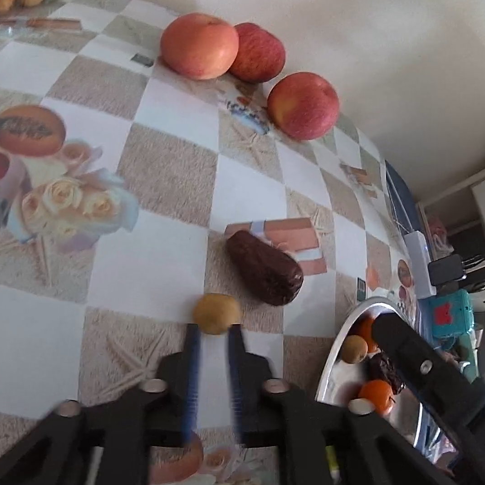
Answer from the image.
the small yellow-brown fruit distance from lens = 15 cm
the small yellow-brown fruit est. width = 3 cm
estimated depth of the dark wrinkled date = 16 cm
